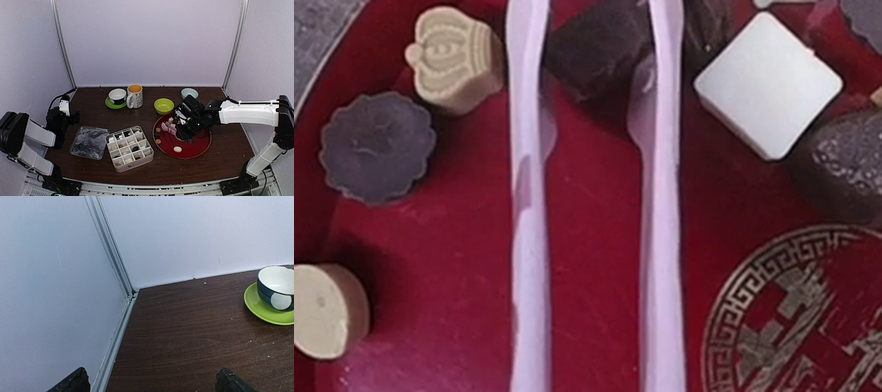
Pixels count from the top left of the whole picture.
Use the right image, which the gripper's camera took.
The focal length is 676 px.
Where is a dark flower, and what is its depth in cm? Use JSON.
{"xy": [379, 146], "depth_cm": 15.9}
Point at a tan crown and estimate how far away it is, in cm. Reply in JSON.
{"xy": [453, 61], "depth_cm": 16.0}
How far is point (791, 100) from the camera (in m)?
0.149
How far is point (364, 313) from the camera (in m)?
0.168
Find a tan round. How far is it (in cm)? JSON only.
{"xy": [322, 309], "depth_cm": 16.0}
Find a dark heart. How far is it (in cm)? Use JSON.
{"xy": [854, 166], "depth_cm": 14.9}
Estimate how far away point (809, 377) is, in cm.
16.4
